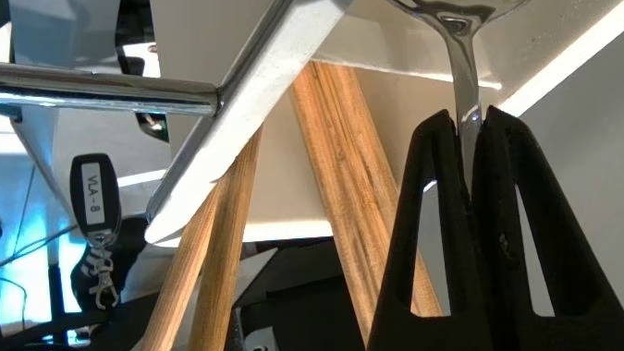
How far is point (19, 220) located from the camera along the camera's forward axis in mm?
1386

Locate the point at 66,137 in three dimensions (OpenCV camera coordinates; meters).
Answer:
(-0.262, -0.043, 0.707)

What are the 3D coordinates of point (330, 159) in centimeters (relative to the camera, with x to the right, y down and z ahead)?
(0.6, -0.5, 18.7)

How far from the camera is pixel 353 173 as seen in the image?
0.612ft

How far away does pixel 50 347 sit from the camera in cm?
39.4

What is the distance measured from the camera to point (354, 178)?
187 millimetres

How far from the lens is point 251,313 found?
0.401 meters

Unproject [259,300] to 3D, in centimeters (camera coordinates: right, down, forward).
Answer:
(-3.3, 8.2, 40.8)

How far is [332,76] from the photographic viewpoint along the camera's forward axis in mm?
187

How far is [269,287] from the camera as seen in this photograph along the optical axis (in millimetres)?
414

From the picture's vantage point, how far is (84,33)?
577 millimetres

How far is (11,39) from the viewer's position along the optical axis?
0.600 m
